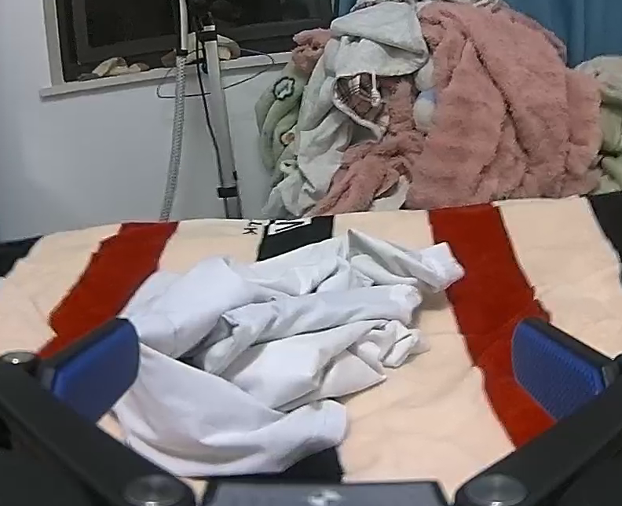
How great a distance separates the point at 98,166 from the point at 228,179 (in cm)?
60.0

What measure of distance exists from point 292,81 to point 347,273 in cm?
109.4

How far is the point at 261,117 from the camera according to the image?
160.7cm

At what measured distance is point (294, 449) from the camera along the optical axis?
13.47 inches

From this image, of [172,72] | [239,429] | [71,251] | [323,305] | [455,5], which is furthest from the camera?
[172,72]

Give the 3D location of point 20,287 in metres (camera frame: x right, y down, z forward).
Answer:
(-0.326, 0.046, 0.602)

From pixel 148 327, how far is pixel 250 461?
0.102m

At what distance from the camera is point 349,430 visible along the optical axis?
0.362m

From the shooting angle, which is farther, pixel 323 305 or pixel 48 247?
pixel 48 247

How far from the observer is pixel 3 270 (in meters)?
0.640

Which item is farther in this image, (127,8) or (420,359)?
(127,8)

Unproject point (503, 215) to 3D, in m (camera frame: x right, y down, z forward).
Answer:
(0.234, -0.043, 0.685)

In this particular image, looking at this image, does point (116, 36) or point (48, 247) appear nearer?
point (48, 247)

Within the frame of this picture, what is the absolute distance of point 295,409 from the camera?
0.376 meters

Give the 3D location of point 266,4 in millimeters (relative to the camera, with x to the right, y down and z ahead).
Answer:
(-152, -823, 1818)

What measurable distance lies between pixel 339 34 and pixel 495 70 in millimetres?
394

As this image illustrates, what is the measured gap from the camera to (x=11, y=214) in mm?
1892

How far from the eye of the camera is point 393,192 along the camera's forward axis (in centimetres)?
129.9

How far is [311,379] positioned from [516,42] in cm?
112.1

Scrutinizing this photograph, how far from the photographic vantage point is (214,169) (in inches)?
66.29

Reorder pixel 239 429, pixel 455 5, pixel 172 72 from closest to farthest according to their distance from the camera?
pixel 239 429 → pixel 455 5 → pixel 172 72

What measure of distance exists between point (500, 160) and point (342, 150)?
0.372 meters

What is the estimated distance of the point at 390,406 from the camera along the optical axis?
387 mm
